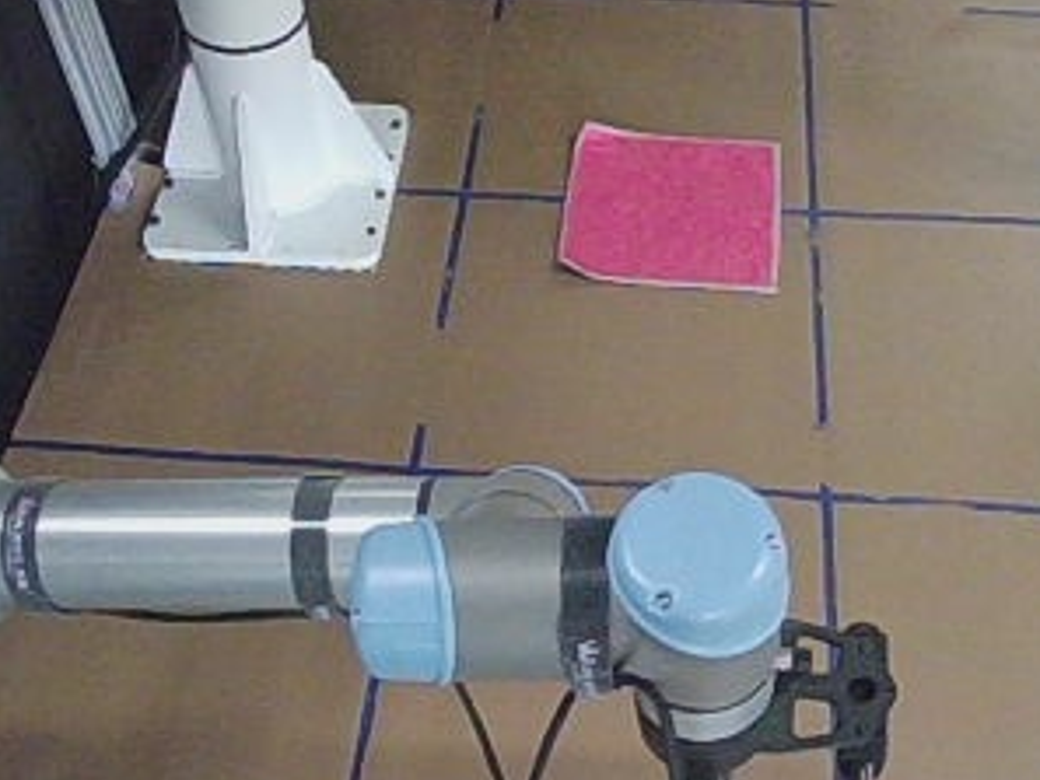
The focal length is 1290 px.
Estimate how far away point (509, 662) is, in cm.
57.5
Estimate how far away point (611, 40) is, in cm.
164.9
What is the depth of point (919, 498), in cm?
123.3
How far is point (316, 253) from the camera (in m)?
1.406
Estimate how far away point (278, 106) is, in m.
1.330
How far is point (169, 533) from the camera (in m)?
0.707
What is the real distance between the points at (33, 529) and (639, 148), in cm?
98.9
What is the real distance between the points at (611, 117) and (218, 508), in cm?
100.2
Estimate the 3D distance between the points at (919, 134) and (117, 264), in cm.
93.9
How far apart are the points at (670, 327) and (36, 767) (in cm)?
73.8
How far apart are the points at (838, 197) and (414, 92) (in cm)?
53.0
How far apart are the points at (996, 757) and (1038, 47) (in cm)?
99.6
